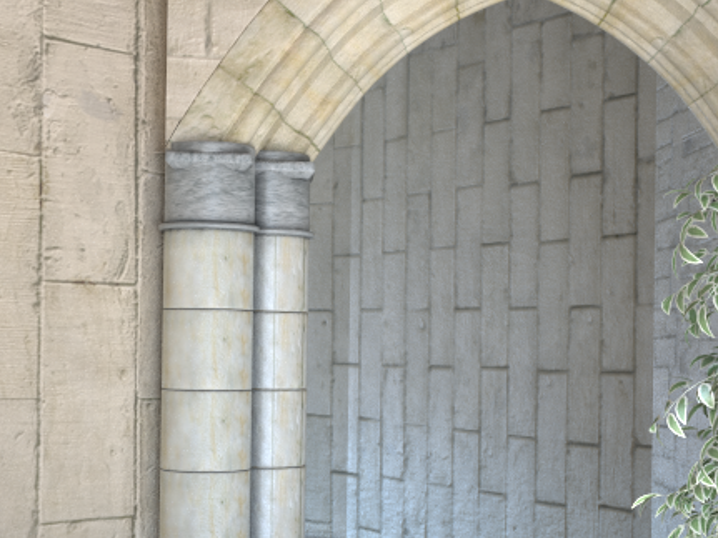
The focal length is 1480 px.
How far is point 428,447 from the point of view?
8.45 m

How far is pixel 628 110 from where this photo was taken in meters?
7.15

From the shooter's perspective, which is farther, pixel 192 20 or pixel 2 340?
pixel 192 20

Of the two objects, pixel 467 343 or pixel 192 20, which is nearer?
pixel 192 20

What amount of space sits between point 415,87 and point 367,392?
6.13 ft

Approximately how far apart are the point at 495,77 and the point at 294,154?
380 centimetres

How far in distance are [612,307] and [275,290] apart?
124 inches

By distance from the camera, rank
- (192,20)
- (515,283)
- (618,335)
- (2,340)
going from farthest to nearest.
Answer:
(515,283) → (618,335) → (192,20) → (2,340)

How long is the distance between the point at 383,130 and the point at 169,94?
475 centimetres

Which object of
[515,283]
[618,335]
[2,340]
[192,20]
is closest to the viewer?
[2,340]

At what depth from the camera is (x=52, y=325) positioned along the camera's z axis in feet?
13.7

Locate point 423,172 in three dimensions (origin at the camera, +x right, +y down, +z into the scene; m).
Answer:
(0.38, -0.56, 8.61)

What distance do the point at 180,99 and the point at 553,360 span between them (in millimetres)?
3691

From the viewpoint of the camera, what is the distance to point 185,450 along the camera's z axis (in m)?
4.21

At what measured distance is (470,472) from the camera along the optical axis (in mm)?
8102

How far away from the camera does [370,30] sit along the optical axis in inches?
178

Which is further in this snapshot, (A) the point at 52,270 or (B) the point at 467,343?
(B) the point at 467,343

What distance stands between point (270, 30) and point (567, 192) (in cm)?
345

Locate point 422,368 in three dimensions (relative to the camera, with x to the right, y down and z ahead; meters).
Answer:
(0.37, 0.58, 8.54)

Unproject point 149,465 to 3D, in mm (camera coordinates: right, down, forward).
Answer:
(-620, 583, 4391)

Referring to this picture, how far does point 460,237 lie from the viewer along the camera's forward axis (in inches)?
326

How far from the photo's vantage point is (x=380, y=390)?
891 cm

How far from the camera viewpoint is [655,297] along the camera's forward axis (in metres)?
6.91
